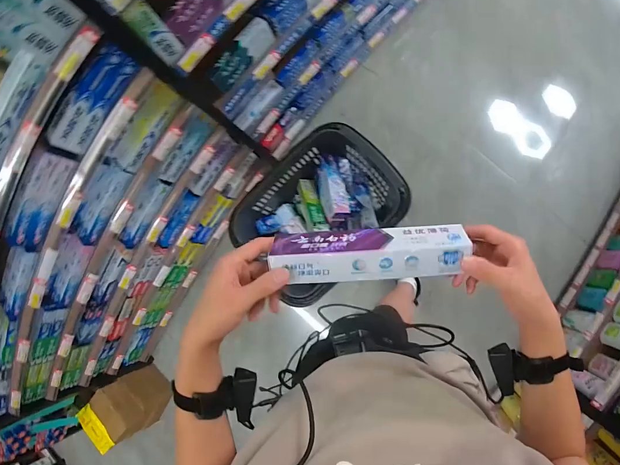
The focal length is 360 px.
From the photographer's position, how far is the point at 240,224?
1.156m

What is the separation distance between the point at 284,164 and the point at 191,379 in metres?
0.848

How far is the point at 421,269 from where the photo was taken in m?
0.365

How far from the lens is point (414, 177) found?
4.776ft

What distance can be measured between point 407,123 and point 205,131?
0.881 meters

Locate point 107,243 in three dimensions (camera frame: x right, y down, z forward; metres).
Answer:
(-0.564, 0.031, 0.871)

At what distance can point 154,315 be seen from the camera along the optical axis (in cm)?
140.4

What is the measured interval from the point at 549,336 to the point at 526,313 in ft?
0.161

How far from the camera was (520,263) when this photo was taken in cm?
34.8

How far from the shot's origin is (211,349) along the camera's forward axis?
0.396 meters

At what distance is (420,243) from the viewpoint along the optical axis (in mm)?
361

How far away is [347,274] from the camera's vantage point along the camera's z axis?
37.6 centimetres

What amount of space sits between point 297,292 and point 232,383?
63.1cm

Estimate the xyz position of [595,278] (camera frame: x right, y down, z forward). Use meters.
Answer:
(1.090, 0.188, 1.052)

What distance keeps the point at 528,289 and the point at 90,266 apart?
3.403 feet

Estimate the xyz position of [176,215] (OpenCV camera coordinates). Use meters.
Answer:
(-0.461, -0.055, 1.168)

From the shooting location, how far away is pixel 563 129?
4.339ft

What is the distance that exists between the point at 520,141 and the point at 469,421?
148.61 inches
